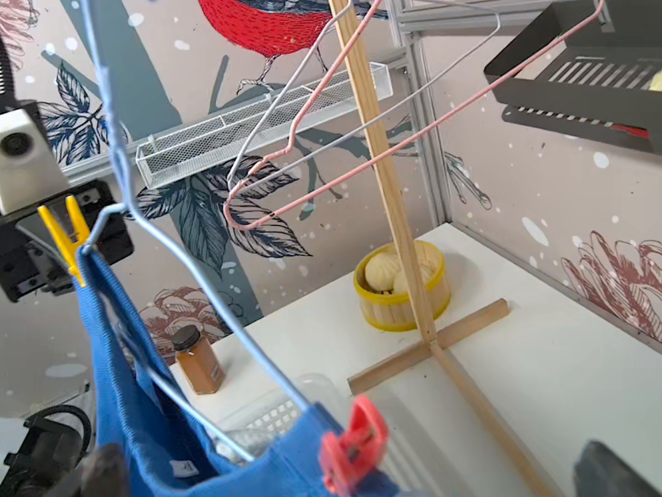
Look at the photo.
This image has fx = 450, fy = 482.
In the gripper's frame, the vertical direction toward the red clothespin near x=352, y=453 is down.
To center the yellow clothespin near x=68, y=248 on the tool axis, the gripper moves 20.7 cm to the left and 8.2 cm down.
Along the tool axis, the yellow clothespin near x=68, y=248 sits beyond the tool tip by 21.6 cm.
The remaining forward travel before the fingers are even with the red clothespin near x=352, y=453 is 3.3 cm.
